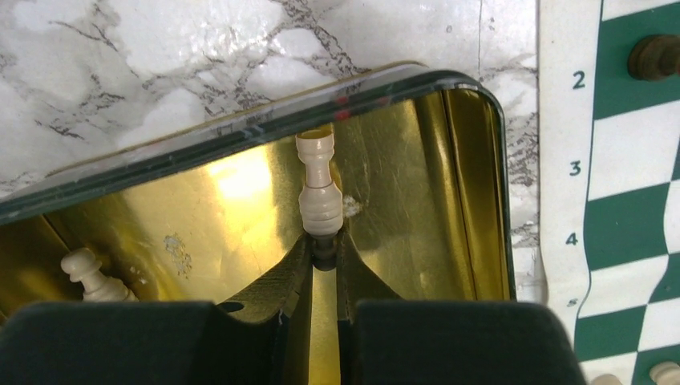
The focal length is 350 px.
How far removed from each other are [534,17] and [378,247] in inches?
4.24

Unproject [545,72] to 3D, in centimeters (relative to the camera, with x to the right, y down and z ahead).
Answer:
(7.7, -4.7, 13.1)

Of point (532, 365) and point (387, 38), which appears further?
point (387, 38)

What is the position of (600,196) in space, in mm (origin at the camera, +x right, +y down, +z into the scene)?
(115, 0, 154)

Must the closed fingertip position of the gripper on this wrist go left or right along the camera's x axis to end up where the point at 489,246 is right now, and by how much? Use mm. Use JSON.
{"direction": "right", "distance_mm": 58}

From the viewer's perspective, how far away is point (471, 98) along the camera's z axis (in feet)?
0.32

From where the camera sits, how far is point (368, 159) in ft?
0.46

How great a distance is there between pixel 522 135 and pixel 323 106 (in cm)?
9.6

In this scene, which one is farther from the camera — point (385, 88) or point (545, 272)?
point (545, 272)

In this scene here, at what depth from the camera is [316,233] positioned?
13.2 centimetres

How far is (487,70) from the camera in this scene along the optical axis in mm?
130

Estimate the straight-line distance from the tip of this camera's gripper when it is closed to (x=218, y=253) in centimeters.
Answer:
5.0

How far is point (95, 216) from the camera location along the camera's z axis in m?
0.14

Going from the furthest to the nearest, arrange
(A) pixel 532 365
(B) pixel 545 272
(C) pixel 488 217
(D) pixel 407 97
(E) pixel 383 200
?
(B) pixel 545 272 > (E) pixel 383 200 > (C) pixel 488 217 > (D) pixel 407 97 > (A) pixel 532 365

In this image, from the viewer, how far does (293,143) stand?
137 millimetres

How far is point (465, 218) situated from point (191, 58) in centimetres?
12.6

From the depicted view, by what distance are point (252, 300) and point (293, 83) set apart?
84mm

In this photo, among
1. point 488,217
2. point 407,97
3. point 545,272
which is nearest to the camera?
point 407,97

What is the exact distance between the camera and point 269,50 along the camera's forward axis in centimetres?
12.5

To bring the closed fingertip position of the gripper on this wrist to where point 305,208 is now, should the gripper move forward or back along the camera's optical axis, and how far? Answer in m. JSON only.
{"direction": "back", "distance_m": 0.021}

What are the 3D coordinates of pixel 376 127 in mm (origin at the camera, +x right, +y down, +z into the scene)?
(13, -27, 135)

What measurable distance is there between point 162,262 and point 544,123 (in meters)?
0.17

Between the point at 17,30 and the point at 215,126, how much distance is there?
7.1cm

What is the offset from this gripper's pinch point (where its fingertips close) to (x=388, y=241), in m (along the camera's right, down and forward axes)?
(0.028, 0.001, 0.008)

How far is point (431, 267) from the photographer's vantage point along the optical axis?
0.17m

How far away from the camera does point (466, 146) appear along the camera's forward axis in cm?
12.3

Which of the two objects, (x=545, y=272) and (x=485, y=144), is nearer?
(x=485, y=144)
